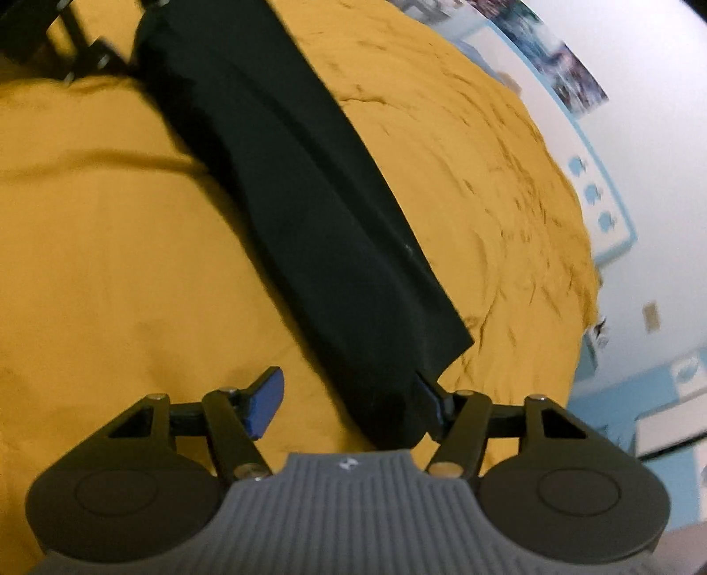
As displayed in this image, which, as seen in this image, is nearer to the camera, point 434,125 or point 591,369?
point 434,125

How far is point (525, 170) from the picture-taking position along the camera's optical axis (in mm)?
1039

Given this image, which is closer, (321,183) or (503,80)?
(321,183)

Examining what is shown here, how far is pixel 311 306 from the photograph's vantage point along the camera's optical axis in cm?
17.6

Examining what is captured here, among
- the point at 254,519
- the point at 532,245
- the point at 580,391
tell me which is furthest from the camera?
the point at 580,391

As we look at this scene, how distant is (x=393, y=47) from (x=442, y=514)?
1.002 m

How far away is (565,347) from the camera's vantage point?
669mm

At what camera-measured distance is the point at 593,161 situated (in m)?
1.274

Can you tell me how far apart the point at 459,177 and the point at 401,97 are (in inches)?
7.43

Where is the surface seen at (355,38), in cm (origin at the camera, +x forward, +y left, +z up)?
(54.3, -0.5, 54.0)

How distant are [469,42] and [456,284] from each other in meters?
1.892

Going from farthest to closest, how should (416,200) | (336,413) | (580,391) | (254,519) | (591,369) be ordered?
(580,391) > (591,369) > (416,200) > (336,413) > (254,519)

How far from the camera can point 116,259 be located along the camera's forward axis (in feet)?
0.366

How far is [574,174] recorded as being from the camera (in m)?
1.351

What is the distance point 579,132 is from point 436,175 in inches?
59.27

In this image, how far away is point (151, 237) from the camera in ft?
0.423

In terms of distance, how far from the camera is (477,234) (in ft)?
1.458

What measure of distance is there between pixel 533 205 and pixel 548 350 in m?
0.655

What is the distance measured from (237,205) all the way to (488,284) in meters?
0.331

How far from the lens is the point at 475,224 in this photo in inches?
18.03

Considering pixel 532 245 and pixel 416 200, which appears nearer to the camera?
pixel 416 200

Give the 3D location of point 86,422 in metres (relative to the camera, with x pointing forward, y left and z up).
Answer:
(0.081, 0.093, -0.044)

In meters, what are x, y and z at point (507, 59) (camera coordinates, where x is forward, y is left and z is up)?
(1.349, -0.855, 1.315)
